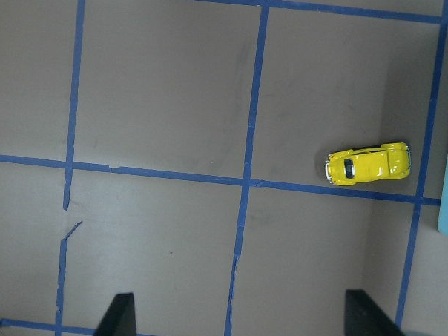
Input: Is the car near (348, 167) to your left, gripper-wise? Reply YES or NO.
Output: NO.
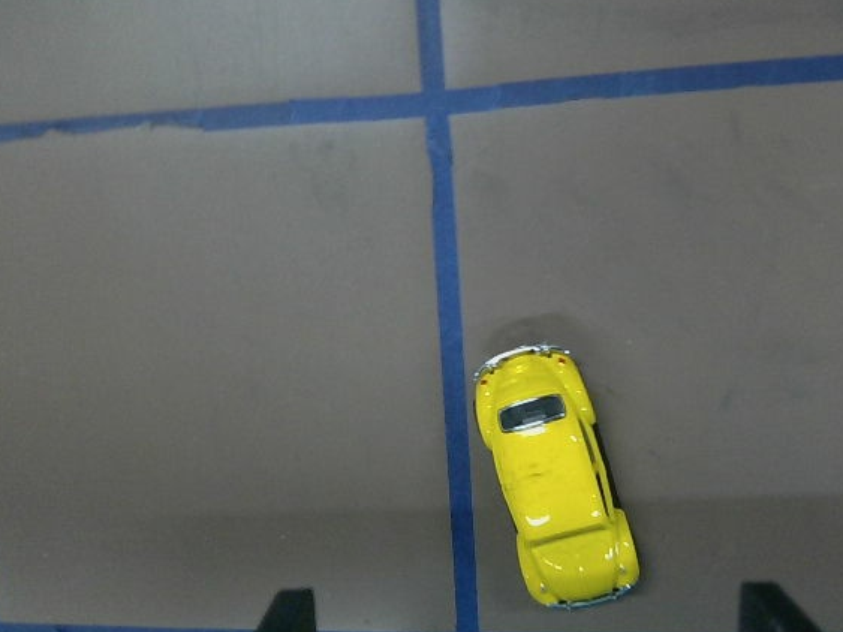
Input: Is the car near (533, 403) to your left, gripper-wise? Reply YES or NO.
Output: NO.
